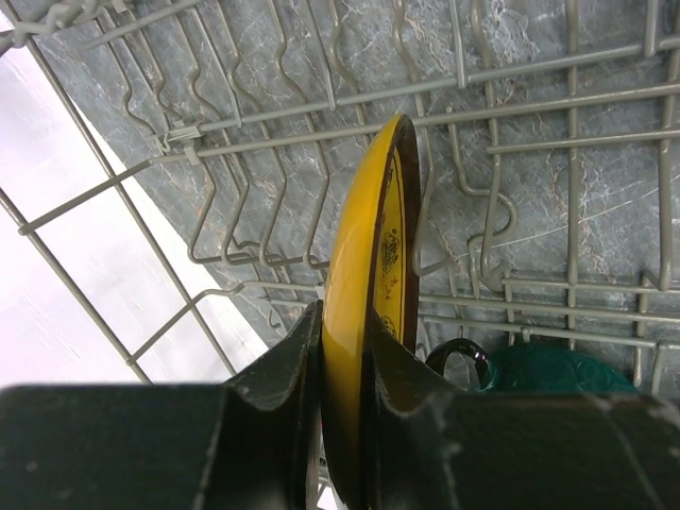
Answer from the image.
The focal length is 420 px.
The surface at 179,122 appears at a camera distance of 0.243 m.
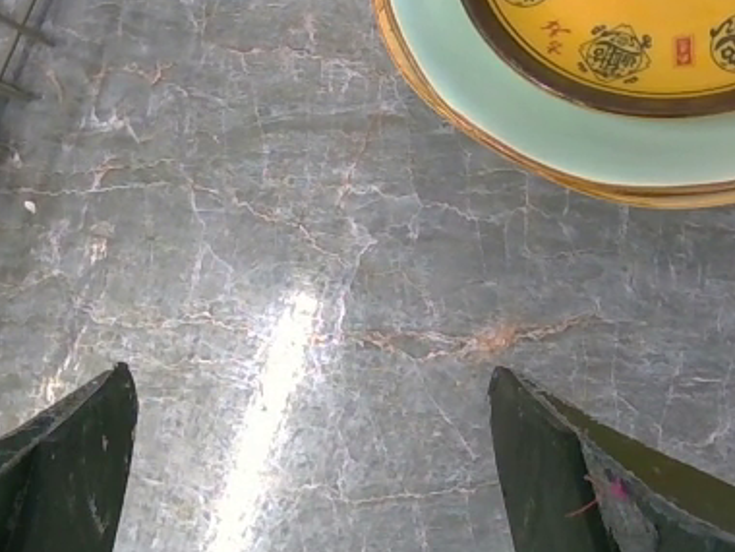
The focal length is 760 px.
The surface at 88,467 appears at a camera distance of 0.115 m.
